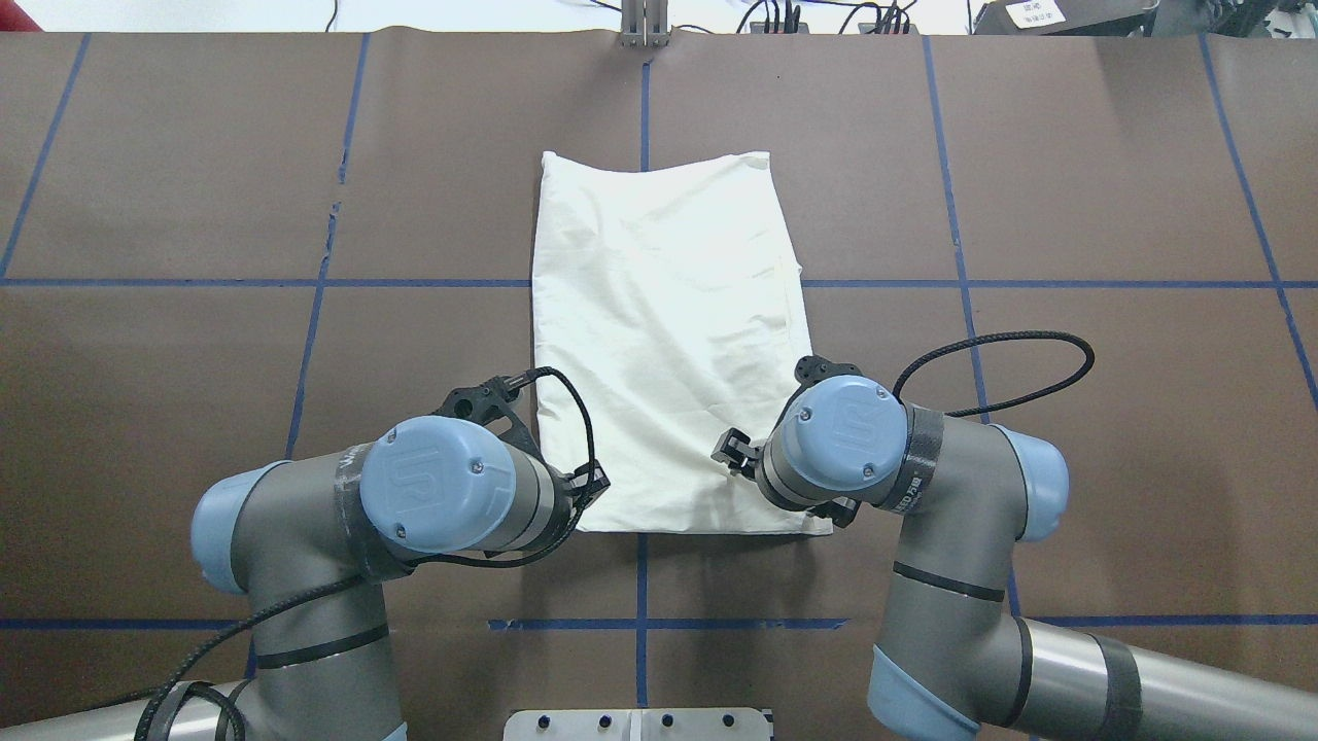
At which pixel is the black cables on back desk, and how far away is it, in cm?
(775, 12), 113.9 cm
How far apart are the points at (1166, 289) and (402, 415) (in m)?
0.946
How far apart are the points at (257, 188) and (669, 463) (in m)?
0.649
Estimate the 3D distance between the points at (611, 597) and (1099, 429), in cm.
59.1
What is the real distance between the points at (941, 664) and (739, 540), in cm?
32.4
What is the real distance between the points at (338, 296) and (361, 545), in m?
0.558
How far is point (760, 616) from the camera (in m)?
0.762
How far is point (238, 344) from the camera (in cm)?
86.2
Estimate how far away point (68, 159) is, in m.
0.947
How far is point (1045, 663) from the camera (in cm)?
47.2
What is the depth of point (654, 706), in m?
0.721
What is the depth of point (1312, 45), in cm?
104.3
